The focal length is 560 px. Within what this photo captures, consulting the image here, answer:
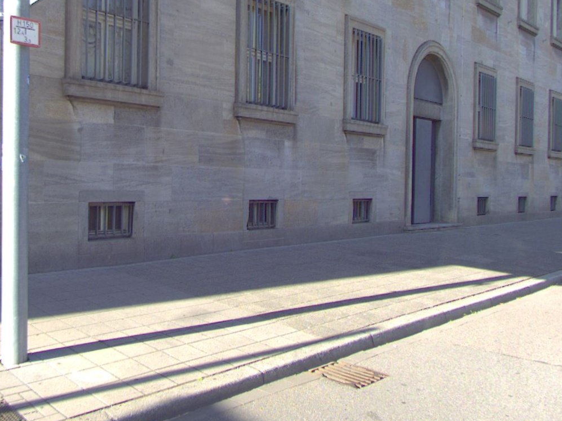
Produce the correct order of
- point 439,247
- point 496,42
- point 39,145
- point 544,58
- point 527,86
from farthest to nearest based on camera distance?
point 544,58, point 527,86, point 496,42, point 439,247, point 39,145

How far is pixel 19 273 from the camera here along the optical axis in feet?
21.9

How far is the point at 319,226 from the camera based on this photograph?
11737 mm

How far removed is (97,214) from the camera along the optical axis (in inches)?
304

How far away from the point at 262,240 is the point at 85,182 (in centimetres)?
387

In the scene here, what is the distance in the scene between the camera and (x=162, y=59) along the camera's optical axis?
8.44 meters

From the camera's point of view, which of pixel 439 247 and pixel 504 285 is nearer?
pixel 504 285

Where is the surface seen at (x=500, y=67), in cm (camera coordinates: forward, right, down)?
(1862, 663, -427)

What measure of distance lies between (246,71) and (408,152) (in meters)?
6.02

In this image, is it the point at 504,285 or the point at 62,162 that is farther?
the point at 504,285

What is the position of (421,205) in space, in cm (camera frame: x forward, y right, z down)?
(1564, 359, -15)

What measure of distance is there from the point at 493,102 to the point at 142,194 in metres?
13.4

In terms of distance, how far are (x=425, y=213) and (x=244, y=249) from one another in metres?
7.37

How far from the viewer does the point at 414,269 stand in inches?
363

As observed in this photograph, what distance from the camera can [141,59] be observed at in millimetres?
8064

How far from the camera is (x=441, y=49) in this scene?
1555 cm

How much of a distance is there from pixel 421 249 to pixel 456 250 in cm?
68

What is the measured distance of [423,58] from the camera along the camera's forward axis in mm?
15143

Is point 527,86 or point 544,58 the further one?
point 544,58

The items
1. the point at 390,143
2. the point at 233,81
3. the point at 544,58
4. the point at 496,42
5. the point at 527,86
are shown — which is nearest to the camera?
the point at 233,81

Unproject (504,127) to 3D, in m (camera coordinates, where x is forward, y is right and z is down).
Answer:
(19.12, 6.89, -2.56)

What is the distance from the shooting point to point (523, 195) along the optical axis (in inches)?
817

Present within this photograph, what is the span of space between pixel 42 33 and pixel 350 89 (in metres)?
9.08
